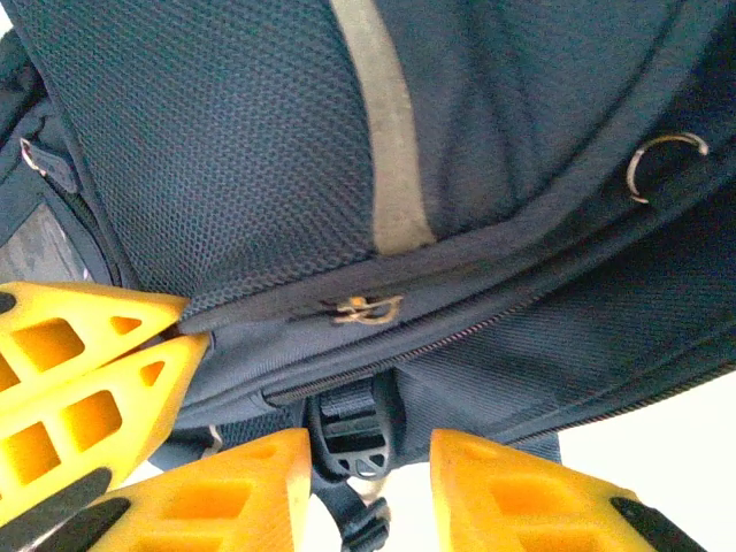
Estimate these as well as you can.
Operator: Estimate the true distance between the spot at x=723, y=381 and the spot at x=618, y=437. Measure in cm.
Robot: About 3.8 cm apart.
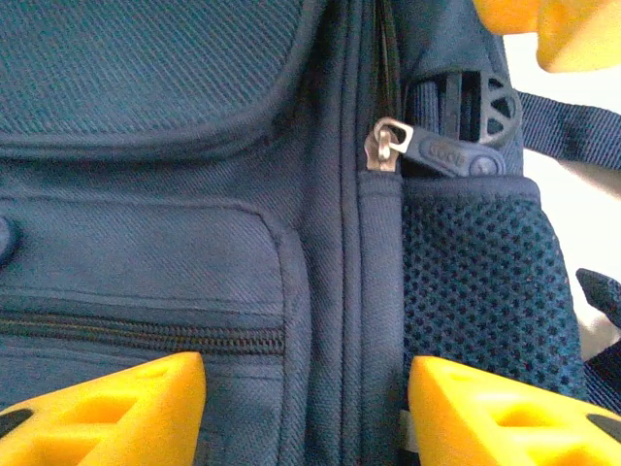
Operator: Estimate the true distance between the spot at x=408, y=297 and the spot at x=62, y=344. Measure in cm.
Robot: About 10.2 cm apart.
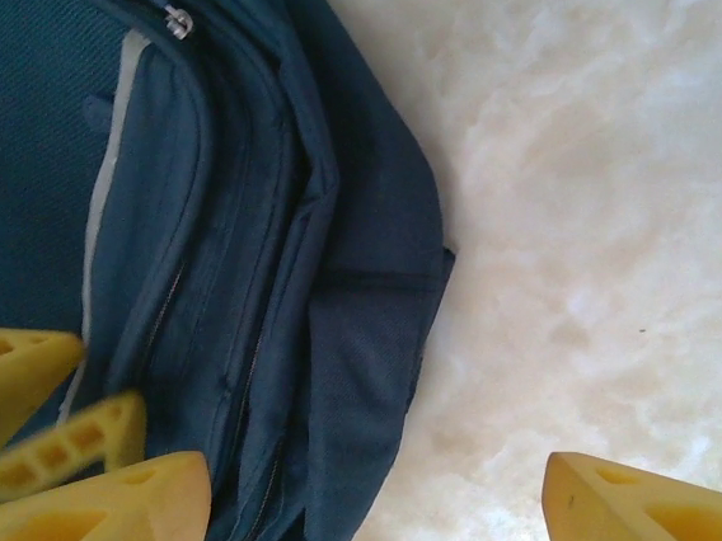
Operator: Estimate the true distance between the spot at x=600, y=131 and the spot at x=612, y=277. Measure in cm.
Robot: About 5.3 cm apart.
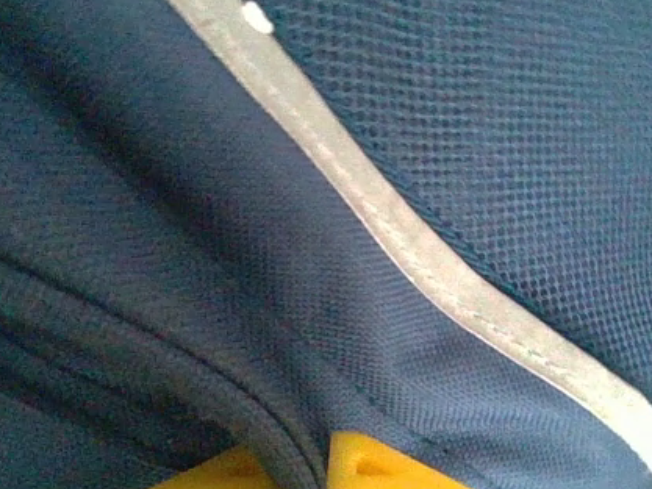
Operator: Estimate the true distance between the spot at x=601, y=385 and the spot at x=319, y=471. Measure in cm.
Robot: About 6.2 cm apart.
